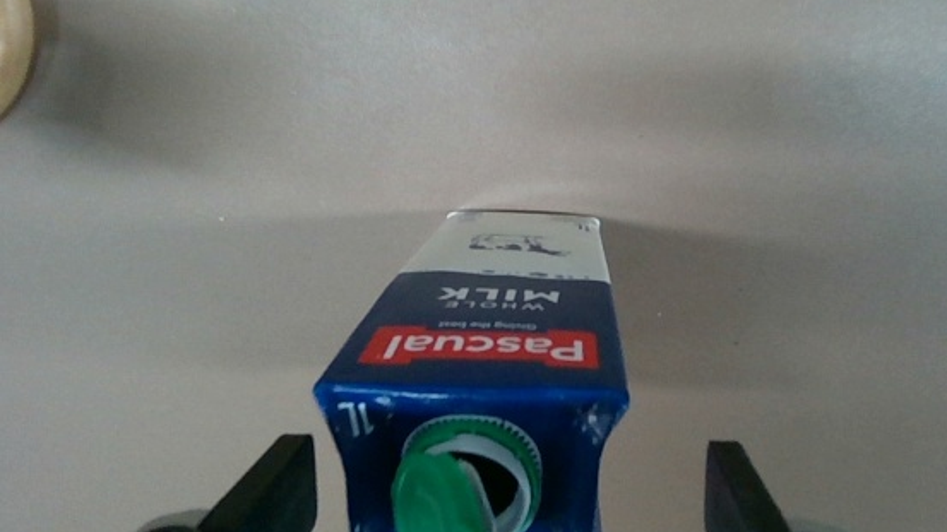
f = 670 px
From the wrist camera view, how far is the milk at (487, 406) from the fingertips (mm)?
35 millimetres

